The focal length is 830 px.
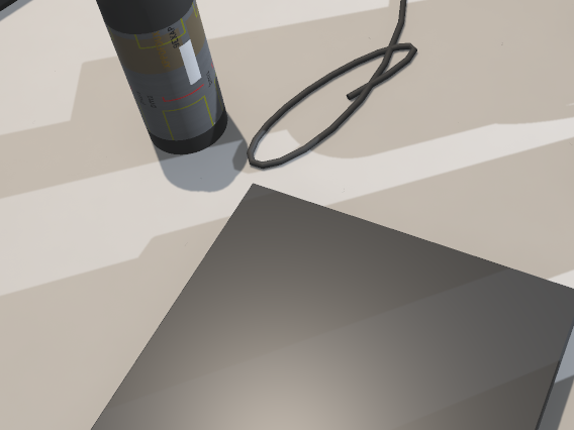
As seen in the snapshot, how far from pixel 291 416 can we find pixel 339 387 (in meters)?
0.029

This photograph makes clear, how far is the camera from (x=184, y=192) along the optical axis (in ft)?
1.825

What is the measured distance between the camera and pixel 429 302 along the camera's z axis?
45.0 cm

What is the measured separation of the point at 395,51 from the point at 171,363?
0.294 meters

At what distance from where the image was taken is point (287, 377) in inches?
17.15

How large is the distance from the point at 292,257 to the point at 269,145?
0.117m

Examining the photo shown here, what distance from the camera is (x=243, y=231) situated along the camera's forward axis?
1.627 feet

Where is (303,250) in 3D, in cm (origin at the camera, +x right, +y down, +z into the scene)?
(1.0, 2.1, 48.2)

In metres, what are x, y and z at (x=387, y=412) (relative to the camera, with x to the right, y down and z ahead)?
(0.050, 0.099, 0.417)

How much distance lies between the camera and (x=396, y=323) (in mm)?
446

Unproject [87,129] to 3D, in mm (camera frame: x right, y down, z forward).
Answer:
(-145, -62, 604)

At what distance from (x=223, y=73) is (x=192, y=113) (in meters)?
0.084

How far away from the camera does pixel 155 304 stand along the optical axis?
50.6cm

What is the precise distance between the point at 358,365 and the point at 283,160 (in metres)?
0.172

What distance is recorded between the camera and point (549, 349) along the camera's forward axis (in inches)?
16.71

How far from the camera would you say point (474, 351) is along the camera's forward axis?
43.0cm

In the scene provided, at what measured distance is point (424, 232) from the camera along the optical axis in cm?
51.1

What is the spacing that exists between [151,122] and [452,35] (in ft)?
0.764
